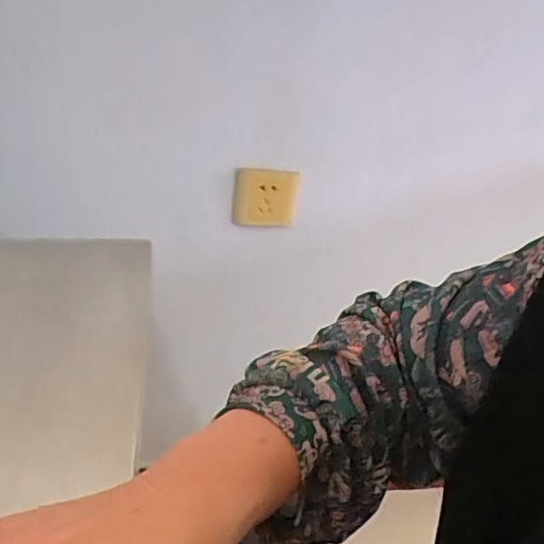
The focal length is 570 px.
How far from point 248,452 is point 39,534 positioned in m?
0.096

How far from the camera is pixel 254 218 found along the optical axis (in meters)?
0.814

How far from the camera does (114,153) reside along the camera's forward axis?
760 mm

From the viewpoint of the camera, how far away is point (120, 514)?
0.240 meters

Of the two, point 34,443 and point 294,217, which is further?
point 294,217

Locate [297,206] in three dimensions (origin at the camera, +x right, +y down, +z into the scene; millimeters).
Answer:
(37, -95, 819)

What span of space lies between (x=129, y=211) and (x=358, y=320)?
607 millimetres

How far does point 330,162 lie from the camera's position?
2.551 feet

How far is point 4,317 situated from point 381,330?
27.3 centimetres

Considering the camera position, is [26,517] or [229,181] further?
[229,181]

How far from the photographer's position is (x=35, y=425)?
13.52 inches

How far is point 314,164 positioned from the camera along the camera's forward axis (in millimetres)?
777

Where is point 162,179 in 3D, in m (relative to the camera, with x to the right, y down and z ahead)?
(-0.156, -0.132, 0.807)

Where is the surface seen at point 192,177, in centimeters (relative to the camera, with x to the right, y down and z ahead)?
(-11.3, -13.4, 80.7)

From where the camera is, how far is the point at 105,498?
25.5 centimetres

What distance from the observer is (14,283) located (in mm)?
449

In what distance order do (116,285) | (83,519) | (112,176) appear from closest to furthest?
(83,519) < (116,285) < (112,176)

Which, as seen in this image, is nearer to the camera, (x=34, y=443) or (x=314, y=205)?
(x=34, y=443)

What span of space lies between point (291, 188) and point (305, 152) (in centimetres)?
6.3

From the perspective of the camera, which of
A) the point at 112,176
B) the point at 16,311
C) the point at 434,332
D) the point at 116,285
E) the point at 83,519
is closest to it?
the point at 83,519

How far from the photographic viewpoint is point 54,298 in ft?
1.446

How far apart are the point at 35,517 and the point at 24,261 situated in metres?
0.278

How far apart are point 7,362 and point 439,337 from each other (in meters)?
0.281
